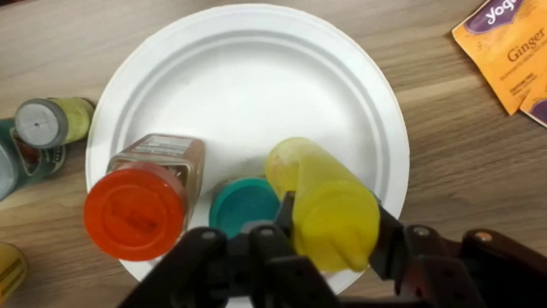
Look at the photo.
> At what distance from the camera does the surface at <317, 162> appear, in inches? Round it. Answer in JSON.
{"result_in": 6}
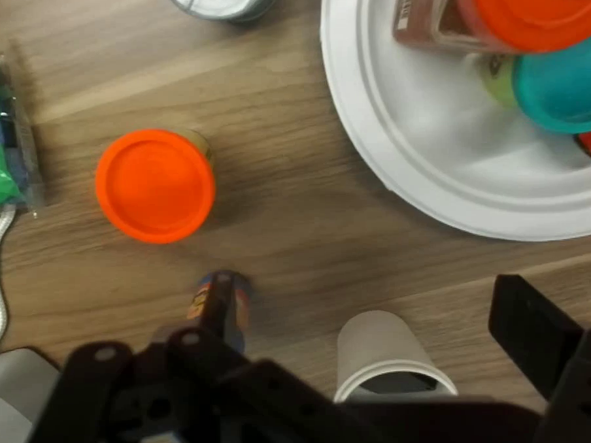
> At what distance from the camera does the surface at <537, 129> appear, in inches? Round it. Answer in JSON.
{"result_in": 10}
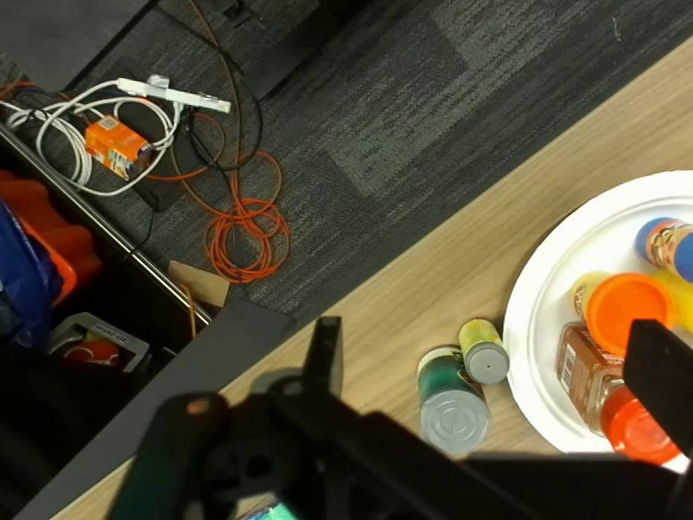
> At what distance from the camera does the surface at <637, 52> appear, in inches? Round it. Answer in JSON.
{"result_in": 49}
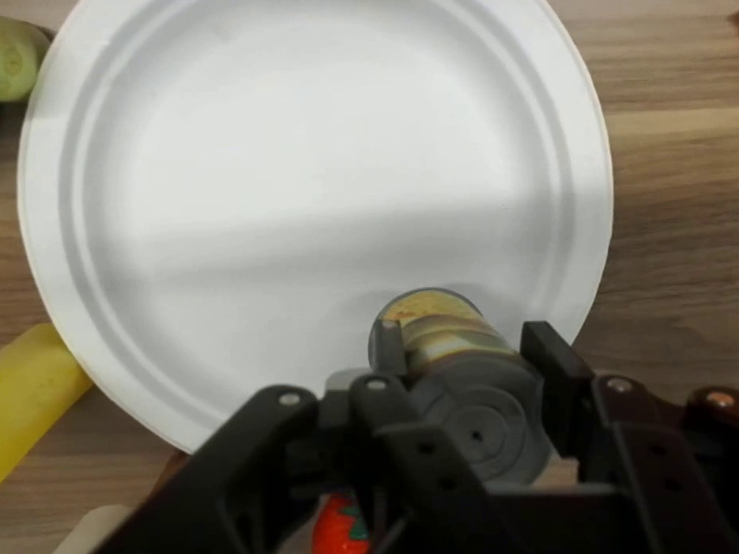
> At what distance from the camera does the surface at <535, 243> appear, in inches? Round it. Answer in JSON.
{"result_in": 9}
